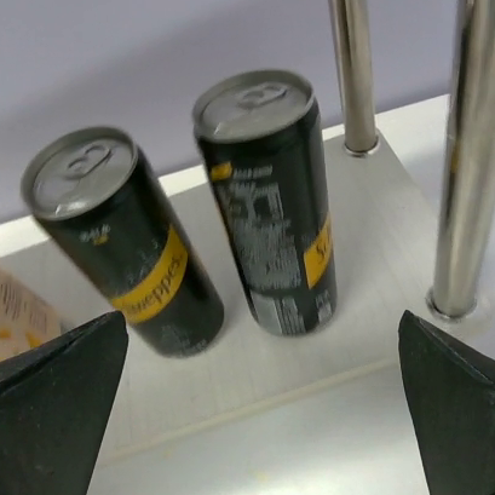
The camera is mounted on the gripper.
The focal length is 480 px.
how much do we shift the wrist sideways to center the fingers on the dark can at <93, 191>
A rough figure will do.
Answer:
Left 3 inches
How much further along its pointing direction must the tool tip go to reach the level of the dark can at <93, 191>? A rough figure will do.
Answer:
3 inches
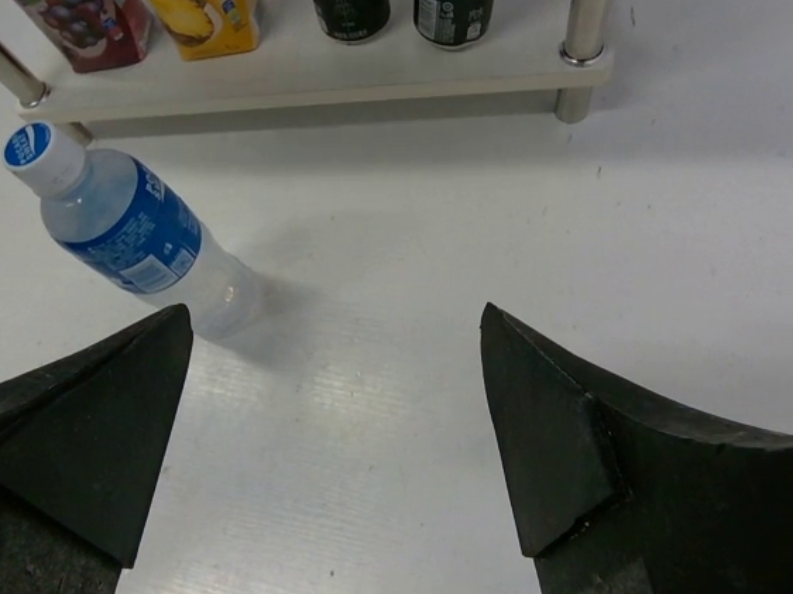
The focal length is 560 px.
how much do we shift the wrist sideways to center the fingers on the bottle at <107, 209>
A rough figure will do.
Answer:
Left 5 inches
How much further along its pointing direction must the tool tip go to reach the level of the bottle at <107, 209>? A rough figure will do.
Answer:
5 inches
